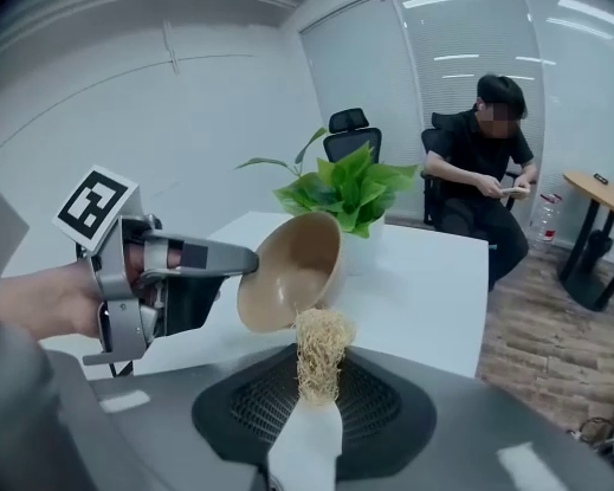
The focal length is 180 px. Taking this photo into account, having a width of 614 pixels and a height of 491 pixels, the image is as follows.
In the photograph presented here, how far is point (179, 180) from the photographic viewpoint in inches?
50.31

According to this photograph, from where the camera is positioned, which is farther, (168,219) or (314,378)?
(168,219)

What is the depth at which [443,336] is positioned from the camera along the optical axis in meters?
0.158

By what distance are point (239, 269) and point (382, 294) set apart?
19.7cm

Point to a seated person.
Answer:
(489, 161)

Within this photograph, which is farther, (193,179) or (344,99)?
(344,99)

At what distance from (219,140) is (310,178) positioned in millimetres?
1625

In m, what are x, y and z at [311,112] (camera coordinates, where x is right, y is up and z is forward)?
(0.030, 1.591, 1.901)

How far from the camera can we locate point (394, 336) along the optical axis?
0.598 feet

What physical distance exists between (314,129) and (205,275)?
2.328m

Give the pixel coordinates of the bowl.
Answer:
(290, 272)

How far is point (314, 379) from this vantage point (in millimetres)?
86

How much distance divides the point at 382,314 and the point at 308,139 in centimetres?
222.1

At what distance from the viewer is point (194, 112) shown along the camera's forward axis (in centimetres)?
123.3

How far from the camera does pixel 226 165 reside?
151.1 cm

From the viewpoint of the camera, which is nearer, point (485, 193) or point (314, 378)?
point (314, 378)

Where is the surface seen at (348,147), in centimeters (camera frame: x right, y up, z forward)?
(34.7, 86.5, 144.5)

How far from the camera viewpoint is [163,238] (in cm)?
13.0

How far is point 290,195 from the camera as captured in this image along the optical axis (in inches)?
10.94
